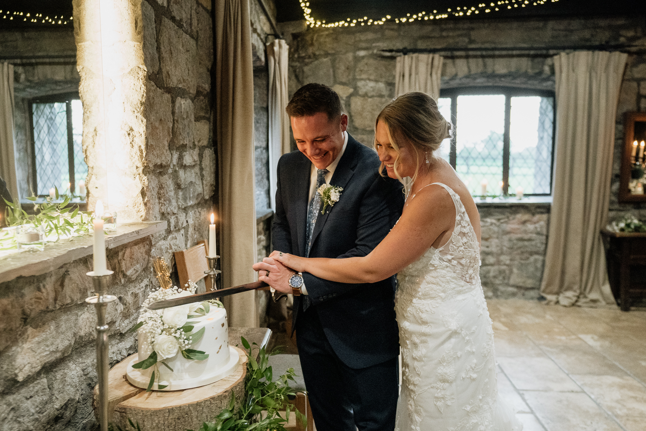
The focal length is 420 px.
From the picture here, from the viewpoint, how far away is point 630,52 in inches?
183

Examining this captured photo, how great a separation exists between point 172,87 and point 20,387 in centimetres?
124

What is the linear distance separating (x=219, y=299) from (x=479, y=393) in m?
1.33

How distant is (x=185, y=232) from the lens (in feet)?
6.65

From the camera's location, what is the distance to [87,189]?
1.61 meters

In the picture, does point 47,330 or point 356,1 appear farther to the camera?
point 356,1

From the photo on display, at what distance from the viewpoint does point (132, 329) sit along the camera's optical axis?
1.39 meters

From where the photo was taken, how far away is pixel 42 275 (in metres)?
1.13

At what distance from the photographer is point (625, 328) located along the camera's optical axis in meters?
4.07

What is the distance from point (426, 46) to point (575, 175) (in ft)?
7.16

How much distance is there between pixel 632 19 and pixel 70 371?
232 inches

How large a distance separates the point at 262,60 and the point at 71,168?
9.06 ft

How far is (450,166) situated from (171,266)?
1271mm

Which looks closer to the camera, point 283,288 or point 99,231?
point 99,231

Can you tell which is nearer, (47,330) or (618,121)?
(47,330)

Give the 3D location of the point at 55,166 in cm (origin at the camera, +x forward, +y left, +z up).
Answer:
(135, 86, 16)

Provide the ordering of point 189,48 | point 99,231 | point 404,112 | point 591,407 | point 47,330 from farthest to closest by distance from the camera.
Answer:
point 591,407 > point 189,48 > point 404,112 > point 47,330 > point 99,231

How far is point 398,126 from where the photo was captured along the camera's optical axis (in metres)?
1.41

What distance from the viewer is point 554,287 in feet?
16.1

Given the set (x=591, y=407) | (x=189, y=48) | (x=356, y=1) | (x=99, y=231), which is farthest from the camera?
(x=356, y=1)

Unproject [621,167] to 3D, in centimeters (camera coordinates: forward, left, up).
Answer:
(478, -332, 54)

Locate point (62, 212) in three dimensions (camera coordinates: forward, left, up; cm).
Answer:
(132, 82, 1)

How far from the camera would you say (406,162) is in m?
1.45
